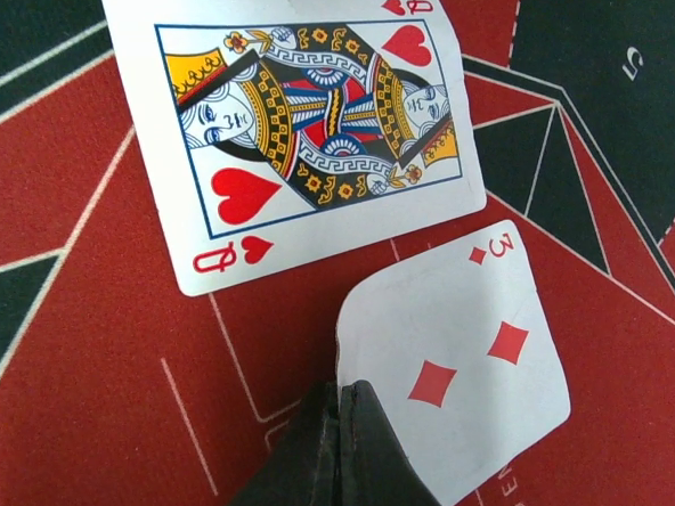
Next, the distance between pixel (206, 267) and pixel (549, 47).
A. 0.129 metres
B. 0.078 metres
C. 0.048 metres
A
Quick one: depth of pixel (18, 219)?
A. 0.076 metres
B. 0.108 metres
A
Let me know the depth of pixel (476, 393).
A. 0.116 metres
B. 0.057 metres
A
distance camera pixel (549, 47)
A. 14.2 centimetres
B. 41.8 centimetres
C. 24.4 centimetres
A
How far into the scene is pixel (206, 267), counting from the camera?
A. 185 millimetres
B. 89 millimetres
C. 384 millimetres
B
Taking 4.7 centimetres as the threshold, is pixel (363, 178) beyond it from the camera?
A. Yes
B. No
A
